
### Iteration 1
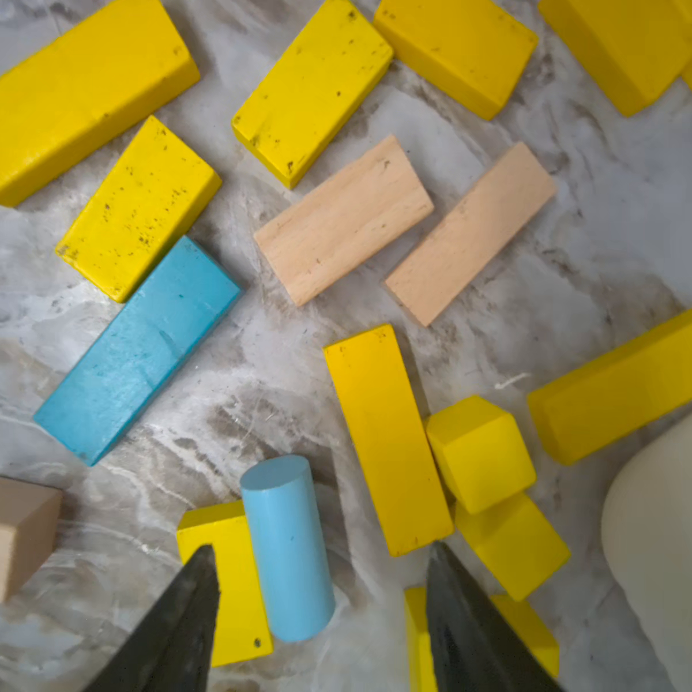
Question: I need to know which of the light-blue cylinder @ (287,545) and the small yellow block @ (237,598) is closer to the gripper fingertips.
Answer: The light-blue cylinder is nearer.


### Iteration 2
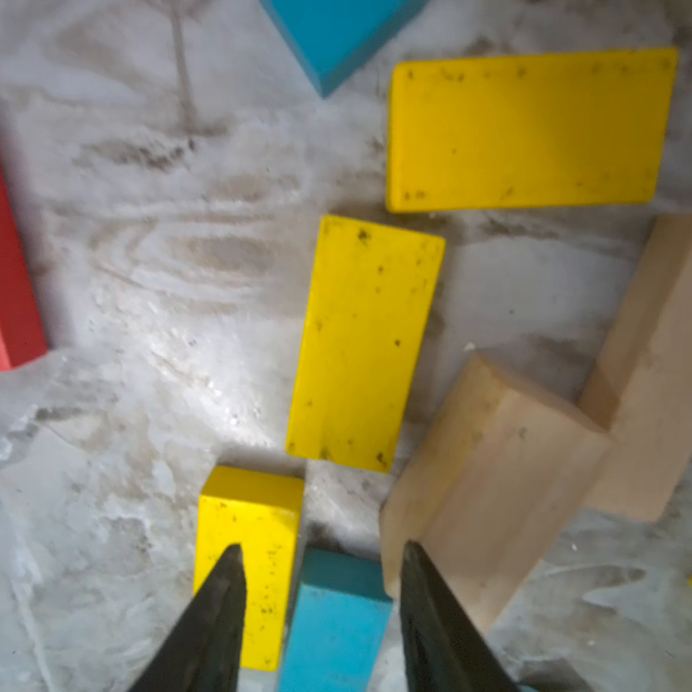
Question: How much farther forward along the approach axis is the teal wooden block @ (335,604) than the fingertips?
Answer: About 1.1 cm, forward only.

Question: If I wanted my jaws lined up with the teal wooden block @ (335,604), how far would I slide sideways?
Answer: That's 0.3 cm to the right.

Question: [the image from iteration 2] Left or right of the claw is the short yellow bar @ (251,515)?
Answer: Left, judging by the image.

